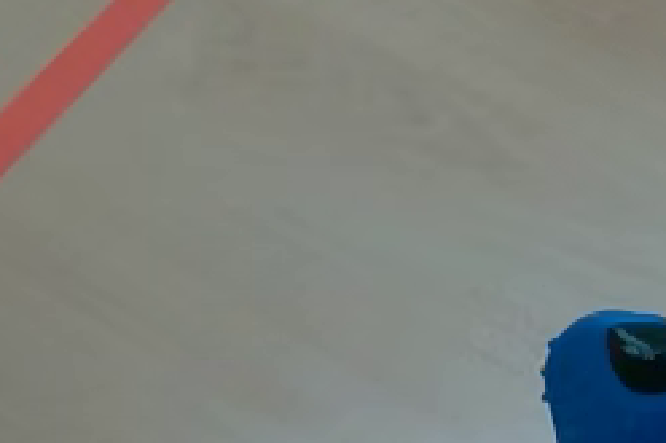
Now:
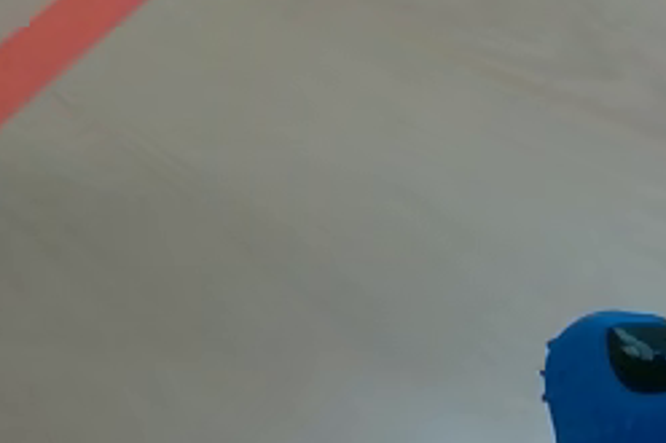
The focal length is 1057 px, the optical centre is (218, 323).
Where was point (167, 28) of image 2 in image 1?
[99, 118]
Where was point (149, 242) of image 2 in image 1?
[105, 274]
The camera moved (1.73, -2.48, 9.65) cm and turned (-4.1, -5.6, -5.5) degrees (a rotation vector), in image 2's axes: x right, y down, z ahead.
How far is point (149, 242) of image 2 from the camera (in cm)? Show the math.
Same point in image 1: (105, 274)
Lens distortion: small
Without the rotation = (105, 274) rotated by (4.1, 5.6, 5.5) degrees = (217, 193)
Parallax in x = 217 − 149 = 68 px
Pixels from centre = 217 − 218 = -1 px
Depth = (focal length × move right − pixels from centre × move ahead) ÷ parallax = (1057 × 1.73 − (-1) × 9.65) ÷ 68 = (1828.61 − (-9.65)) ÷ 68 = 1838.26 ÷ 68 = 27.0 cm
